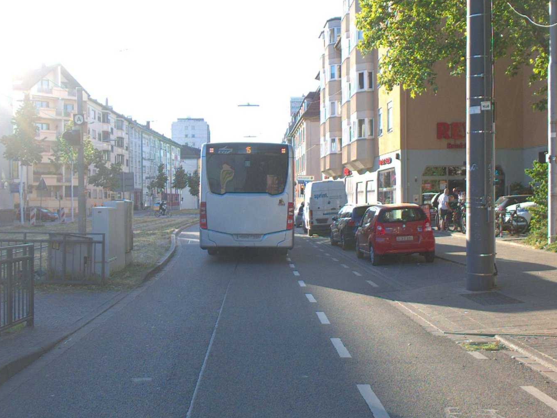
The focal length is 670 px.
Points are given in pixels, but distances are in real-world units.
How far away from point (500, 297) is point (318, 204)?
21.6 m

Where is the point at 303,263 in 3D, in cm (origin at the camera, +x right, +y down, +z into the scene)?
(66, 136, 1769)

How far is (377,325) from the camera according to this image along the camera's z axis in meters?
8.55

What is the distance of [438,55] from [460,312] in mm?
15945

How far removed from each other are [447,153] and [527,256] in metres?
19.2

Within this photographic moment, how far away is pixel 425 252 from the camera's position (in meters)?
17.1

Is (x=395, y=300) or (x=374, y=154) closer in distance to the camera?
(x=395, y=300)

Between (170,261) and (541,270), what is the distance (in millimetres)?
9327

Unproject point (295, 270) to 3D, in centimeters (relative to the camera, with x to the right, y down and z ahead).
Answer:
(38, 138, 1565)

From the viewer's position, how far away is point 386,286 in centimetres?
1264

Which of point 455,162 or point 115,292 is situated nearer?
point 115,292

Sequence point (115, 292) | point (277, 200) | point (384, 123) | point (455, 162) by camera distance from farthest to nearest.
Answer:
point (384, 123), point (455, 162), point (277, 200), point (115, 292)

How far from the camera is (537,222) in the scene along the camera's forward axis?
22.8 meters

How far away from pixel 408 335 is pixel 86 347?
3681 millimetres

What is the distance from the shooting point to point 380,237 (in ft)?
54.6

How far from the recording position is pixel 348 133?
148 feet

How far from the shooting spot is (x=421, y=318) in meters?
9.20

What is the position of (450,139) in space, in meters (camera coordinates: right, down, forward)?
(8.93, -3.43, 34.62)

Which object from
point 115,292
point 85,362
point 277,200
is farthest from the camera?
point 277,200

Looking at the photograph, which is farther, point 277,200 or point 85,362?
point 277,200

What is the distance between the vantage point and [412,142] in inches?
1359

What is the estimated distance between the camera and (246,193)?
17283 mm

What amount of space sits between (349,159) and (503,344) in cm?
3778
